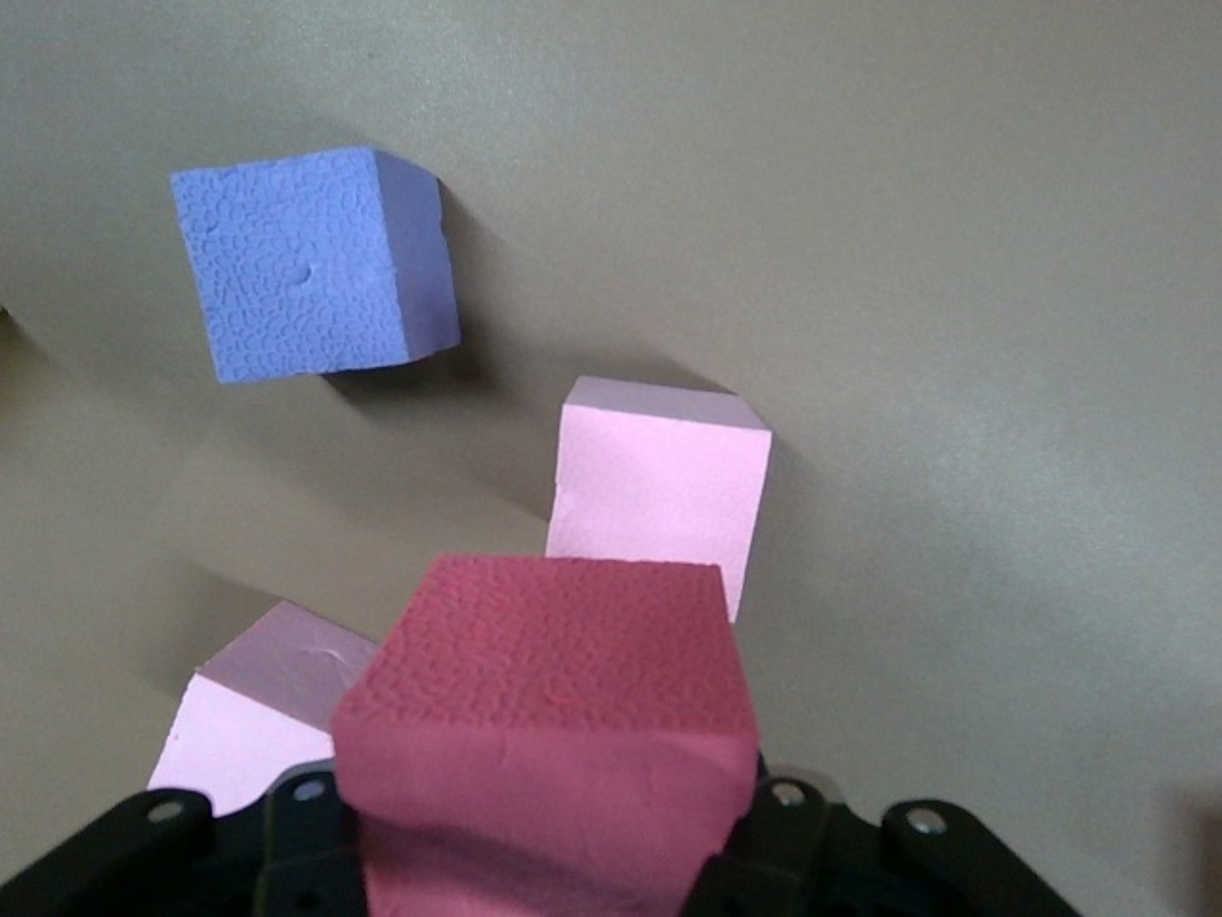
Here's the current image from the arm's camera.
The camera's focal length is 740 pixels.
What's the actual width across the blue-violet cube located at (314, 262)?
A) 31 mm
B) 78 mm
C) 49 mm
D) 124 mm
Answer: B)
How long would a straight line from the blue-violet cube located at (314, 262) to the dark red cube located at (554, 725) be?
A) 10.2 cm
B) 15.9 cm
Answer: B)
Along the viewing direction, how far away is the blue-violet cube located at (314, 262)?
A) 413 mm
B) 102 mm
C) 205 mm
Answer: C)
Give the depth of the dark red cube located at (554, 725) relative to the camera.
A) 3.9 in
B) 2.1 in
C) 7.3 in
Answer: A)
